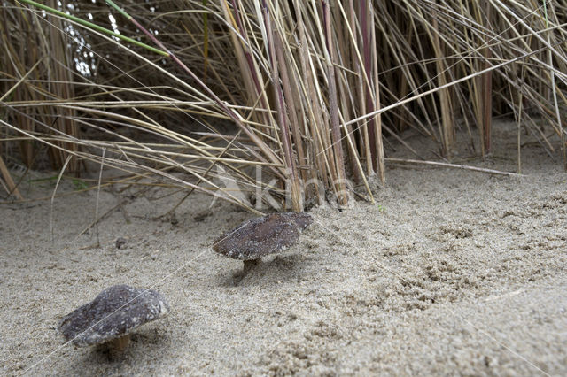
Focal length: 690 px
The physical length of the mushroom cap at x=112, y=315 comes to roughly 40 mm.
